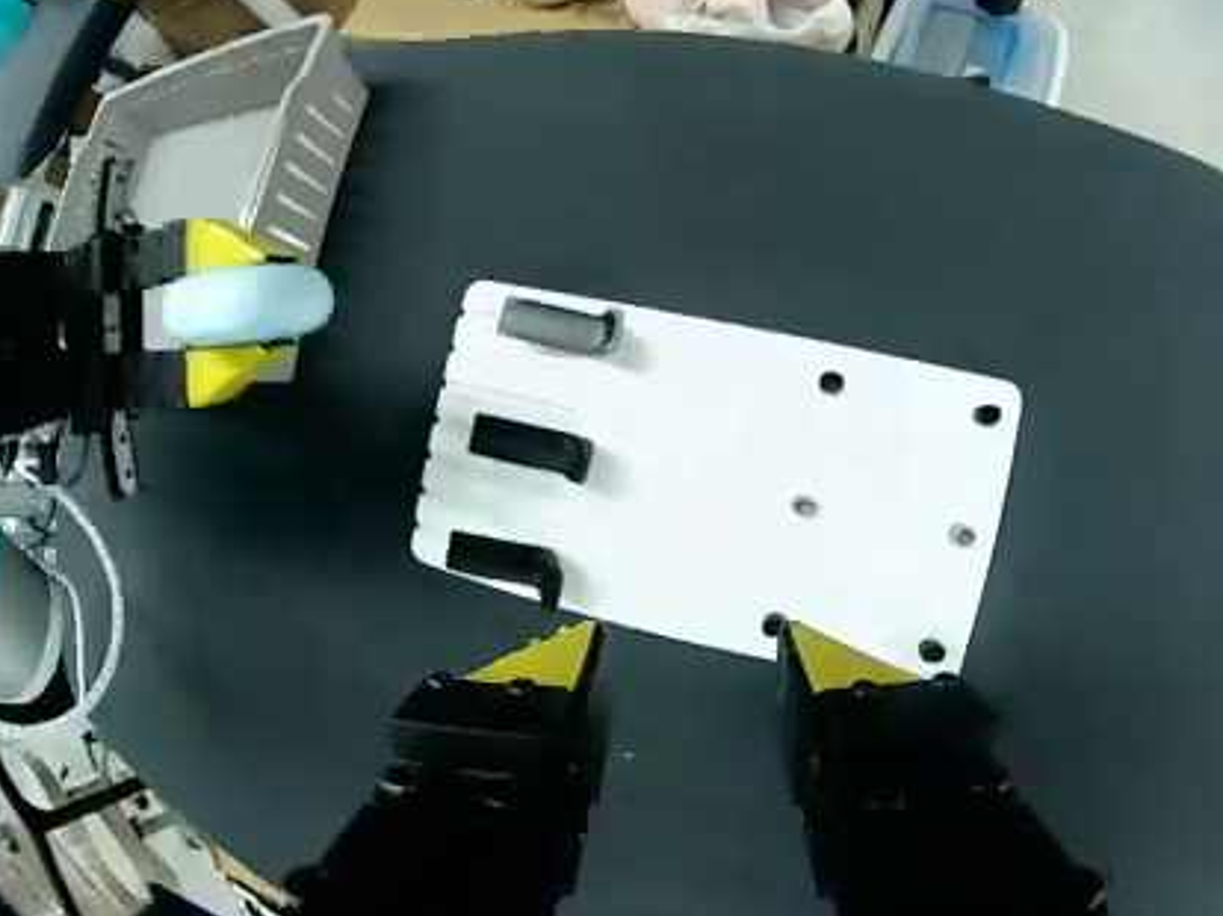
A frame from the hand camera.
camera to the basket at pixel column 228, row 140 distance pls 15.2 inches
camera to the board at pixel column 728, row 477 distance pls 11.7 inches
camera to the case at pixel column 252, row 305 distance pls 5.7 inches
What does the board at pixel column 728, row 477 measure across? 6.3 inches
